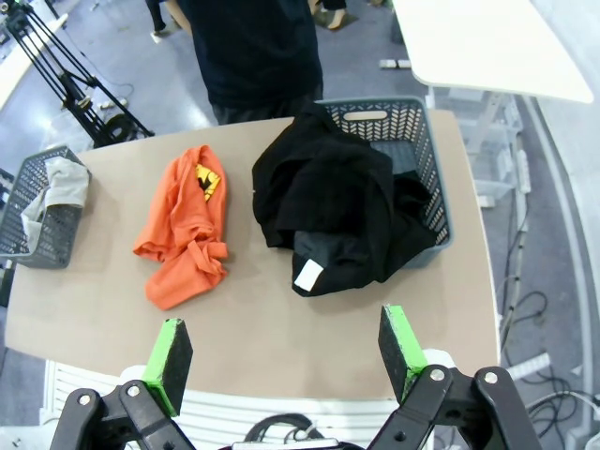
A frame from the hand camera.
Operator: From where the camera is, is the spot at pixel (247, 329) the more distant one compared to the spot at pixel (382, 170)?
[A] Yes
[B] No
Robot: A
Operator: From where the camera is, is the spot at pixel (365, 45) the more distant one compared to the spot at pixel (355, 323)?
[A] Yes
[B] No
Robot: A
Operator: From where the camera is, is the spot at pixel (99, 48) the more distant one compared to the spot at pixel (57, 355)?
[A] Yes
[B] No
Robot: A
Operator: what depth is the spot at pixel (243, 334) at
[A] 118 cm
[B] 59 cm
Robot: B
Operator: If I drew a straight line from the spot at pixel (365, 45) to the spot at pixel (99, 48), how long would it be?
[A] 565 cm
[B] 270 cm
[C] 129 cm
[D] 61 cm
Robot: B
